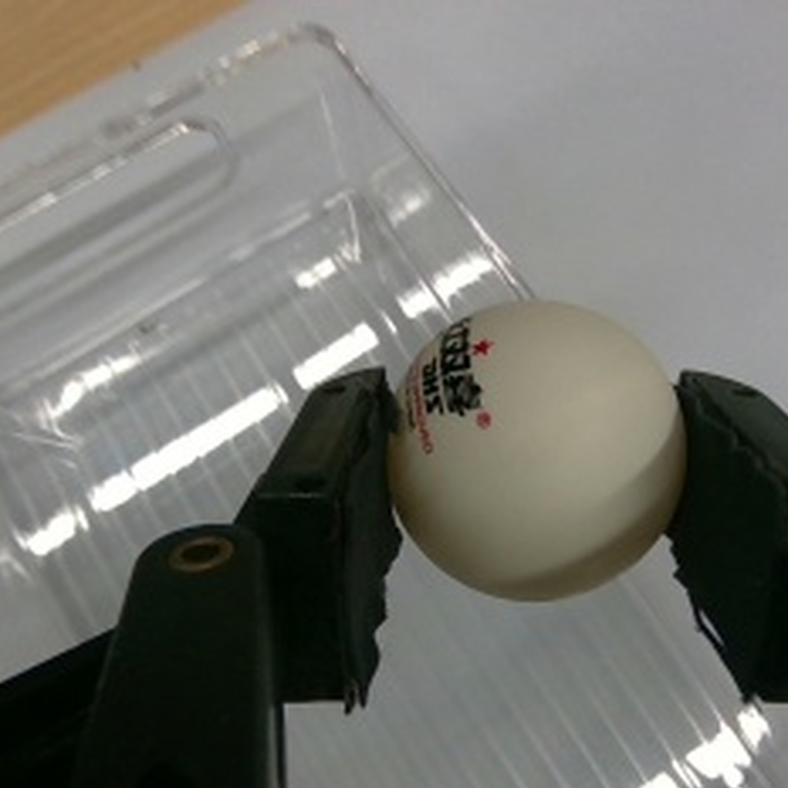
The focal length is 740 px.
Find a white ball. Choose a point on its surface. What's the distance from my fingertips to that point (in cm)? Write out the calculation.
Where the fingertips would meet: at (526, 454), depth ≈ 11.4 cm
White ball: at (539, 444), depth ≈ 8.7 cm
Ahead = object depth - fingertip depth = 8.7 - 11.4 = -2.7 cm
Right of the fingertips ≈ -0.1 cm
Down from the fingertips ≈ -0.3 cm
Distance = sqrt(ahead^2 + right^2 + down^2) = sqrt((-2.7)^2 + (-0.1)^2 + (-0.3)^2) = 2.7 cm
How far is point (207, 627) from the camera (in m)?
0.060
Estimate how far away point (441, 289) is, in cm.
24.3
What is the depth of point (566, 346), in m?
0.094
